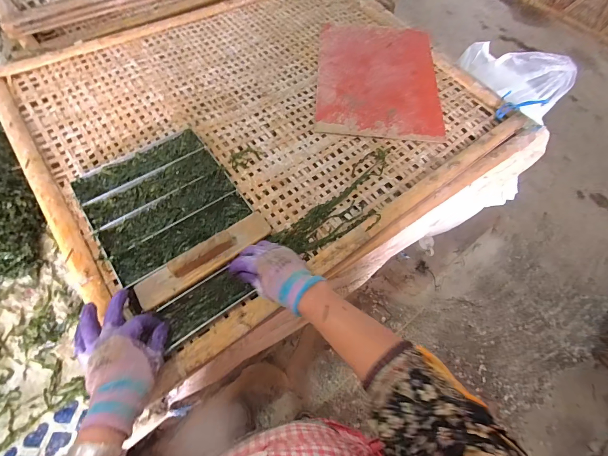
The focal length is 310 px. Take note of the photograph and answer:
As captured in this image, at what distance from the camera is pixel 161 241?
20.61 inches

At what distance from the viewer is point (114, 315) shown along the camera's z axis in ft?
1.381

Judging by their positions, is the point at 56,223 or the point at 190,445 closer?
the point at 56,223

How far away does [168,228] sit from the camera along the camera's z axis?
1.741ft

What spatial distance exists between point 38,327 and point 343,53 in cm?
90.1

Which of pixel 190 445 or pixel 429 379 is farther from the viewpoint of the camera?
pixel 190 445

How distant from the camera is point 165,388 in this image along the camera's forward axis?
0.426 meters

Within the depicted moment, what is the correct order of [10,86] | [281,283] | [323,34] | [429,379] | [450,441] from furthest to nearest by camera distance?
1. [323,34]
2. [10,86]
3. [281,283]
4. [429,379]
5. [450,441]

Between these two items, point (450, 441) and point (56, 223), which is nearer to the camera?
point (450, 441)

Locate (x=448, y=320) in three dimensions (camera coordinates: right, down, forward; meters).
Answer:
(0.660, 0.424, 1.393)

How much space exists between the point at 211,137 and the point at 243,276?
32.5 centimetres

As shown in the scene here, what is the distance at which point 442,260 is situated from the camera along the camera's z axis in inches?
59.67

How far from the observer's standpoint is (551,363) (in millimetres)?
1407

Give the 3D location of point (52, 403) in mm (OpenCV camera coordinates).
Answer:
(-399, 278, 485)

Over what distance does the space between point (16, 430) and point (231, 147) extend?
23.20 inches

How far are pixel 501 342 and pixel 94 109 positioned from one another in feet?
5.820

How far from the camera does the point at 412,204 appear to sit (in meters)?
0.622

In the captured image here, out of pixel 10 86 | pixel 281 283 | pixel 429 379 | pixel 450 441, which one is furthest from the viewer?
pixel 10 86

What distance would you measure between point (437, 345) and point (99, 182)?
1.375m

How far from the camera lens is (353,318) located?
39.4cm

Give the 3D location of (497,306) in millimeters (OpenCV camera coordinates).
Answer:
(951, 385, 1501)

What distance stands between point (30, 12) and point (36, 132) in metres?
0.432

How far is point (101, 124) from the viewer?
65.0 cm
